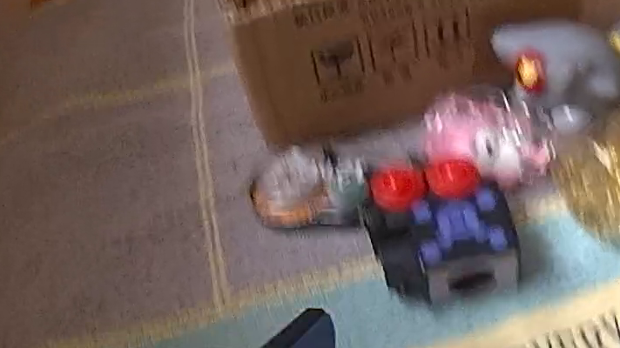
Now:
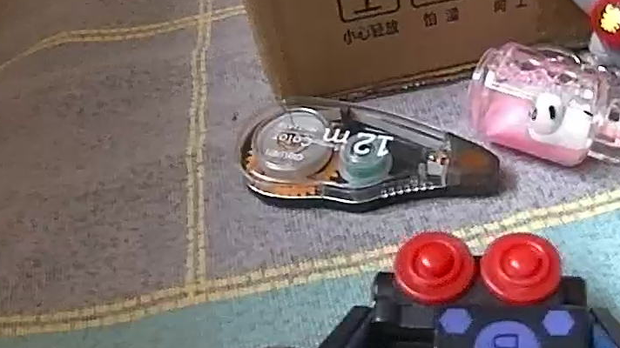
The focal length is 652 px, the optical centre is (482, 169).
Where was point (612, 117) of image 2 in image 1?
[536, 146]
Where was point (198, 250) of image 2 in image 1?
[221, 277]
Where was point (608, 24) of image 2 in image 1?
[525, 75]
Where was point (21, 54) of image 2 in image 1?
[34, 119]
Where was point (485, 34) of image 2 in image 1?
[432, 83]
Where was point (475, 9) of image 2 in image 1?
[422, 65]
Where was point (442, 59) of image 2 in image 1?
[400, 107]
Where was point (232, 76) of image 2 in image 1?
[229, 132]
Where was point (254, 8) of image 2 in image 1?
[250, 83]
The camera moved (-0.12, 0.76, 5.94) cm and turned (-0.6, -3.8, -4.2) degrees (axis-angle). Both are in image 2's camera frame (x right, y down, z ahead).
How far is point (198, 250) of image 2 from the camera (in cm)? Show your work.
Match in image 1: (221, 277)
Lens distortion: too large to triangulate
Estimated depth ~ 18.8 cm
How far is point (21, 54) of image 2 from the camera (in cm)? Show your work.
Match in image 1: (34, 119)
Lens distortion: too large to triangulate
Estimated depth ~ 25.5 cm
